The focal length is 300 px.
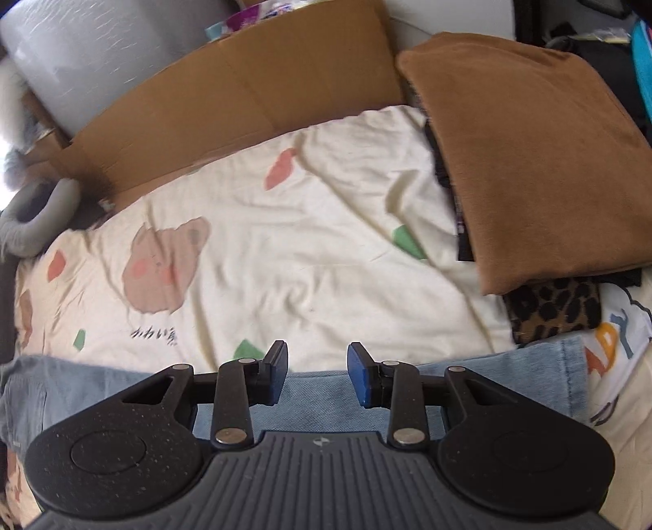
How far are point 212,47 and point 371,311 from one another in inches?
17.63

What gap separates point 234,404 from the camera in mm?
71

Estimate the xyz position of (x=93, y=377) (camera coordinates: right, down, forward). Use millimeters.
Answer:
(-327, 136, 334)

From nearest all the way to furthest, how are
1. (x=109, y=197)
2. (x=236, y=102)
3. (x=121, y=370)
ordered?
(x=121, y=370) < (x=236, y=102) < (x=109, y=197)

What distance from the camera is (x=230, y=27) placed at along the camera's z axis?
363mm

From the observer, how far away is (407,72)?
0.238 meters

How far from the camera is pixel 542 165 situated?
167 millimetres

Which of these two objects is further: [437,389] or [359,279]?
[359,279]

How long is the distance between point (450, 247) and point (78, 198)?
2.679ft

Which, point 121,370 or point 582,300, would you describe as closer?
point 582,300

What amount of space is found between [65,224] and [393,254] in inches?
29.74

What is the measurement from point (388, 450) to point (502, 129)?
23.0cm

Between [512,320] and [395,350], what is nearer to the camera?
[512,320]

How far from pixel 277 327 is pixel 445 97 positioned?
10.02 inches

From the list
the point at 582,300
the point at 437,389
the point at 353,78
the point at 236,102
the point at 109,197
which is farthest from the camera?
the point at 109,197

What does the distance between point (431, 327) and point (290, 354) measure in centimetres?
12.4

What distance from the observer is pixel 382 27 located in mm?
287

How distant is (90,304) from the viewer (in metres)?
0.431

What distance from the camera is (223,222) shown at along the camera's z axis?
0.397 m

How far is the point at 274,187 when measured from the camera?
39.5cm

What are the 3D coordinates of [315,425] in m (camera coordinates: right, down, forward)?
(-0.005, 0.113, 0.224)

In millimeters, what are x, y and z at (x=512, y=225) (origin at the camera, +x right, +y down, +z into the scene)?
(130, -39, 176)

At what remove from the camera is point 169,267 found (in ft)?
1.281
